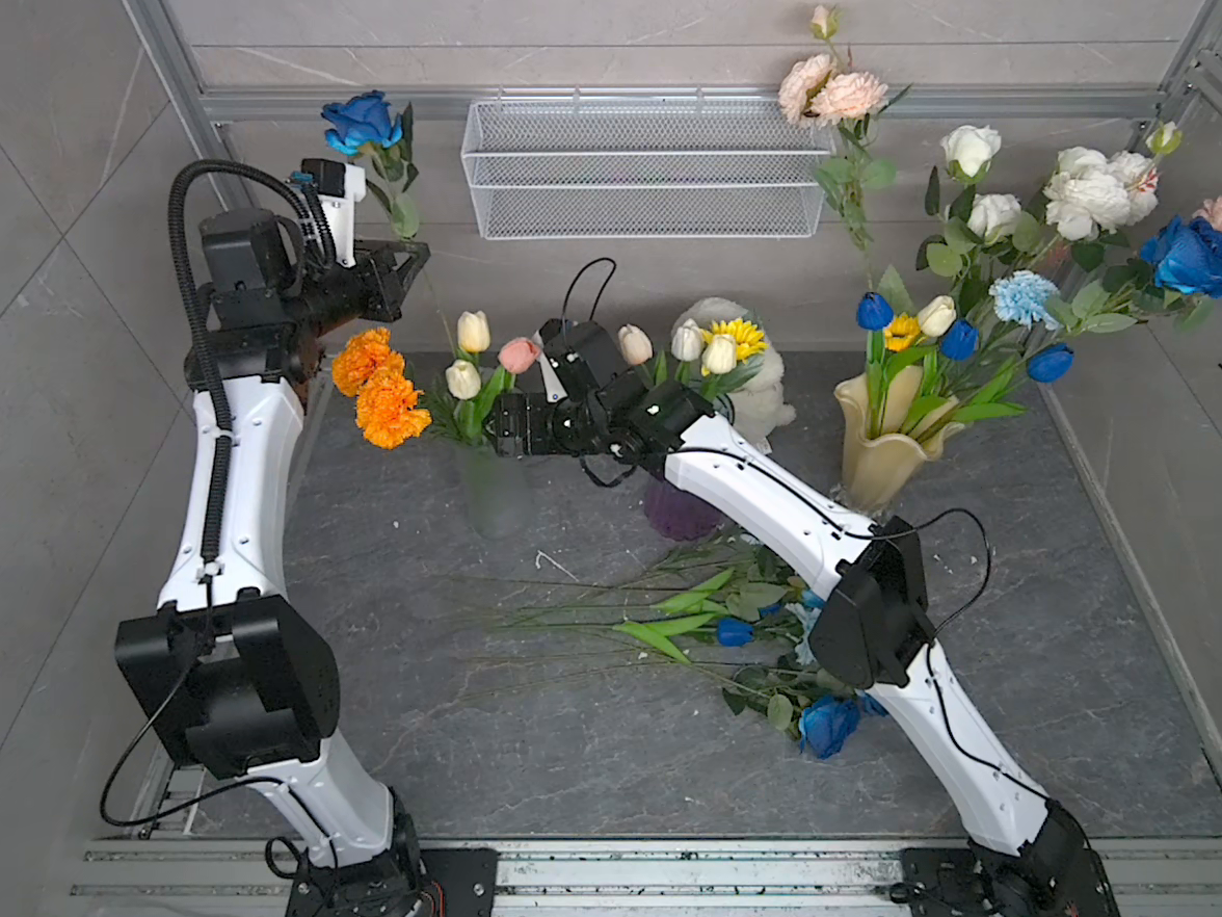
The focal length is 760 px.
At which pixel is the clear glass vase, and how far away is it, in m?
(501, 493), 1.044 m
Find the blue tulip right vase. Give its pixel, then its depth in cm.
(1053, 364), 75.1 cm
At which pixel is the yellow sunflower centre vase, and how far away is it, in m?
(750, 340), 0.851 m
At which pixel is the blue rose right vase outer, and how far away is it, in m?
(1188, 255), 0.610 m
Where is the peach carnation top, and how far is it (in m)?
(811, 88), 0.822 m
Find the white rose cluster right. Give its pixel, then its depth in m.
(1090, 191), 0.730 m
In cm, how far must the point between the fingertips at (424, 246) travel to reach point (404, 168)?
8.2
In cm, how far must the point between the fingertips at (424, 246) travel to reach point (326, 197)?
12.8
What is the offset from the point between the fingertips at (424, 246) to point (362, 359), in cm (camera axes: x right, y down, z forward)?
-5.2, 11.7, -3.2
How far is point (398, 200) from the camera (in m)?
0.733
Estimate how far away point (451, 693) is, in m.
0.883
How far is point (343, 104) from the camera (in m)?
0.685
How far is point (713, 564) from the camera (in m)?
0.977
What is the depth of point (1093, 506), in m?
1.101
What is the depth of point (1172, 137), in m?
0.742
